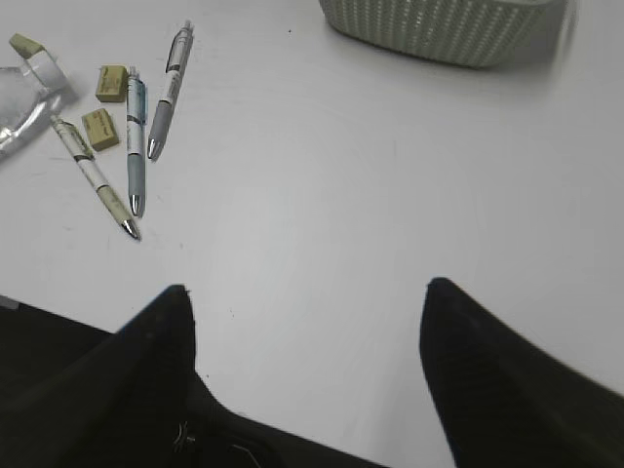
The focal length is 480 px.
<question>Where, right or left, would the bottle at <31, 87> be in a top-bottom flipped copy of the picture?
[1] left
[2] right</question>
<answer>1</answer>
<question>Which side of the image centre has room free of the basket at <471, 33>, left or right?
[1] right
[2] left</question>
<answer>2</answer>
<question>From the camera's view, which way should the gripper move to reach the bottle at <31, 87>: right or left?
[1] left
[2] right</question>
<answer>1</answer>
